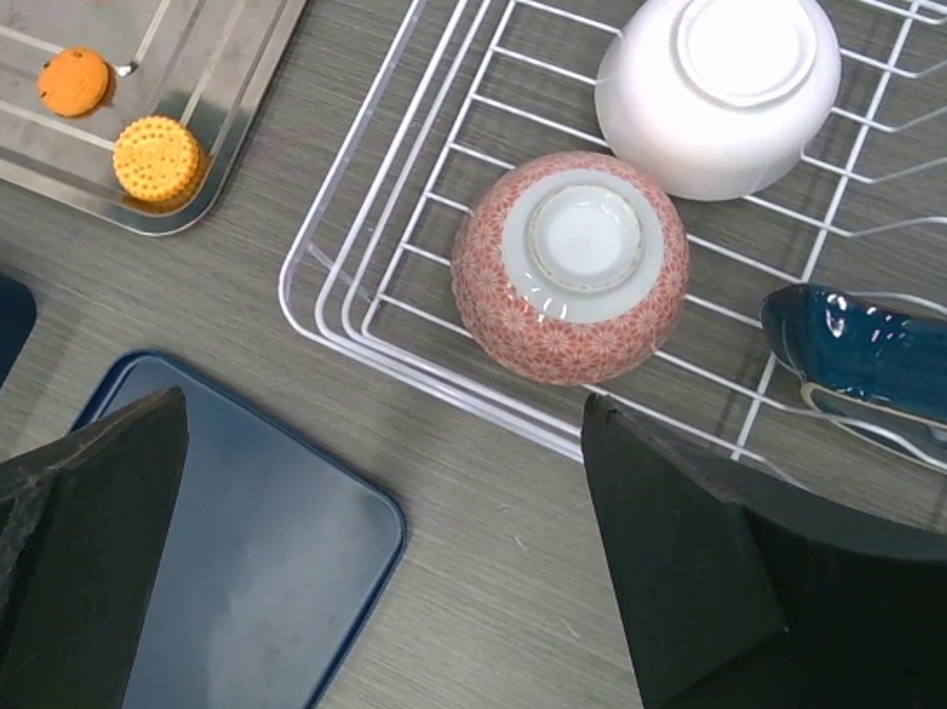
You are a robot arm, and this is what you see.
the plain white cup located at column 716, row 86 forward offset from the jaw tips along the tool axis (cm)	18.8
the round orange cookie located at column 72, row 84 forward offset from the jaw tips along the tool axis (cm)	28.2
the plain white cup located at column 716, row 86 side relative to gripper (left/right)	right
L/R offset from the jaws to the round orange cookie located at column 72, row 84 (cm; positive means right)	-18.8
